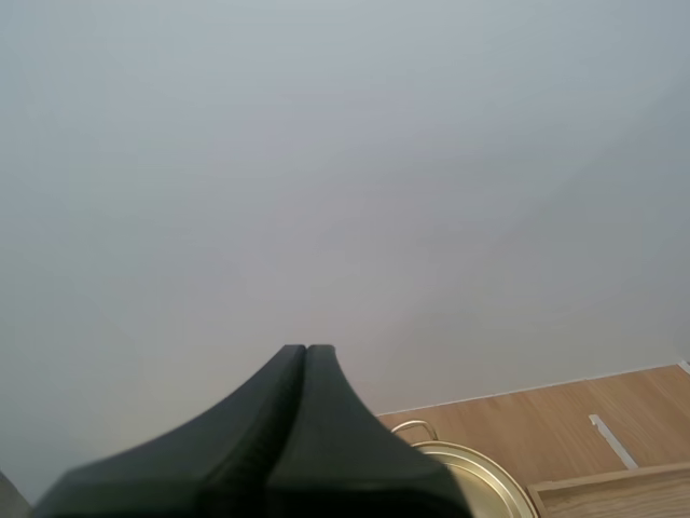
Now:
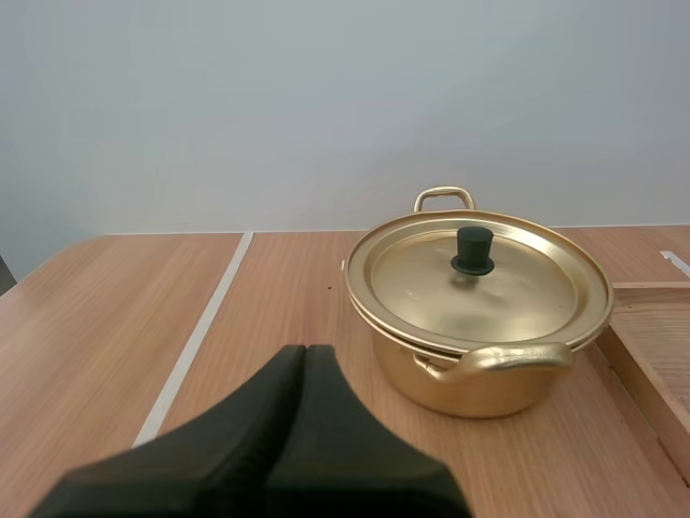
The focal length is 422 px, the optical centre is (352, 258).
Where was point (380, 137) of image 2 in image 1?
[350, 356]
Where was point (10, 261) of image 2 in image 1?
[24, 492]
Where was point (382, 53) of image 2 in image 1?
[343, 303]
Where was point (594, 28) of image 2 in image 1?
[506, 266]
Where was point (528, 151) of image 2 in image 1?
[472, 348]
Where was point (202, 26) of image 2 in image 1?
[191, 305]
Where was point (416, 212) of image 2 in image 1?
hidden
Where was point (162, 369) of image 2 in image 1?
out of view
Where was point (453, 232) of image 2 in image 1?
hidden
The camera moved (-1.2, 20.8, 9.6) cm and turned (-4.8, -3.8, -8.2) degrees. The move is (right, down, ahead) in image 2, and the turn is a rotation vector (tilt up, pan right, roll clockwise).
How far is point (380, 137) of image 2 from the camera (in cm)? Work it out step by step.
Same point in image 1: (350, 356)
Lens distortion: small
Corrected for the turn = (350, 356) rotated by (4.8, 3.8, 8.2) degrees = (366, 320)
Disparity in y = 320 - 137 = 183 px
Pixels from centre = 320 - 258 = 62 px
Depth = (focal length * move down - pixels from centre * move ahead) / disparity = (422 * 20.8 - 62 * 9.6) / 183 = (8777.6 - 595.2) / 183 = 8182.4 / 183 = 44.7 cm
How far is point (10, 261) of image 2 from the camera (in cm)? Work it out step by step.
Same point in image 1: (24, 492)
Lens distortion: small
Corrected for the turn = (24, 492) rotated by (4.8, 3.8, 8.2) degrees = (53, 396)
Disparity in y = 396 - 261 = 135 px
Pixels from centre = 396 - 258 = 138 px
Depth = (focal length * move down - pixels from centre * move ahead) / disparity = (422 * 20.8 - 138 * 9.6) / 135 = (8777.6 - 1324.8) / 135 = 7452.8 / 135 = 55.2 cm
